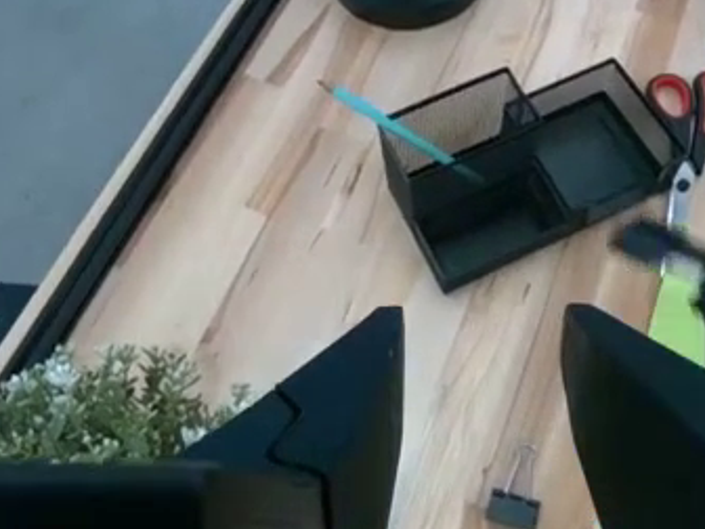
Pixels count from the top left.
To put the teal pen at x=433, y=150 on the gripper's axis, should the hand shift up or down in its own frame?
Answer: Down.
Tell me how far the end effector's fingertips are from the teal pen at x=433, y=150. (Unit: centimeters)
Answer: 38.7 centimeters.
